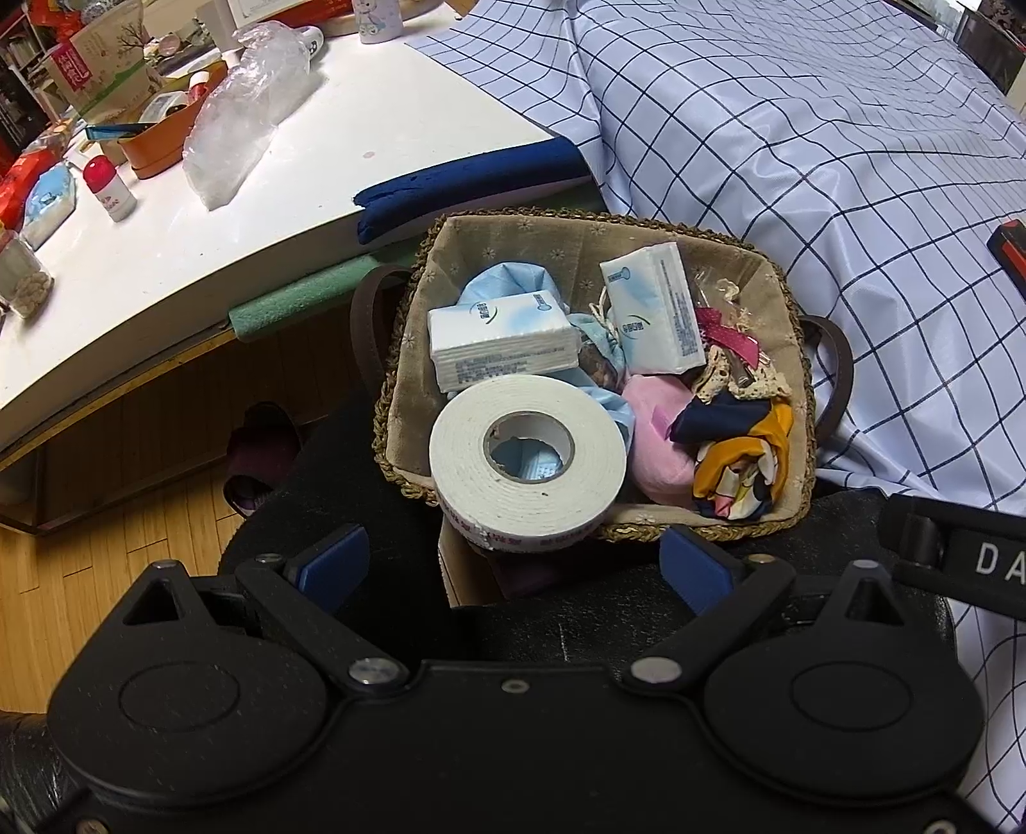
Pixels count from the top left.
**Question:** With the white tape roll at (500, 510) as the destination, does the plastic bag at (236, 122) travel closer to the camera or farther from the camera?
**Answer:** Closer

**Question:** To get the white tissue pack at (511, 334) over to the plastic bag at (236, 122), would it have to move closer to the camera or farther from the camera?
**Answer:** Farther

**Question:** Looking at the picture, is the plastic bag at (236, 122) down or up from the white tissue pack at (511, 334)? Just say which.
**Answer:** Up

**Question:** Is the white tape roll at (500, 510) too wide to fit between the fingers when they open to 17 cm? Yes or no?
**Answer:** No

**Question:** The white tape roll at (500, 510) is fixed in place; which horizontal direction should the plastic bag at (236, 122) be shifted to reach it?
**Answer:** Right

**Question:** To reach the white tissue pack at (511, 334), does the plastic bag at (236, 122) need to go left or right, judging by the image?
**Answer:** Right

